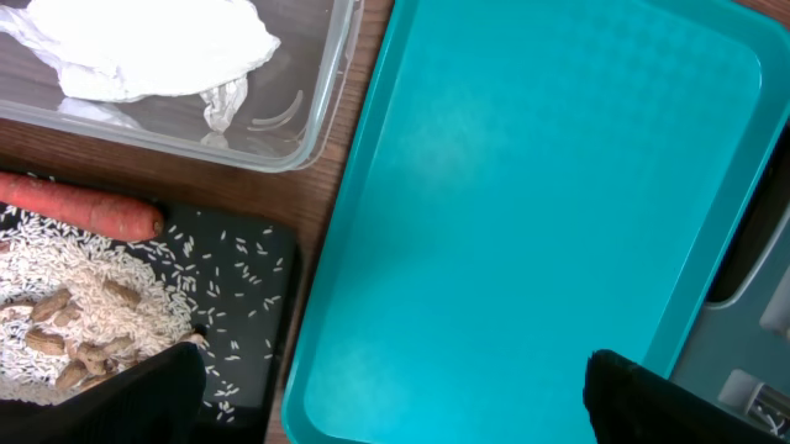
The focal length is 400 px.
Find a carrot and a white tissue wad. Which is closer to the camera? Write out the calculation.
Carrot: at (108, 215), depth ≈ 24.4 cm
White tissue wad: at (130, 49), depth ≈ 21.9 cm
Comparison: 21.9 < 24.4
Answer: white tissue wad
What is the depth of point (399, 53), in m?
0.267
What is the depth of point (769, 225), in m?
0.299
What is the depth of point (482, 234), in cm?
30.3
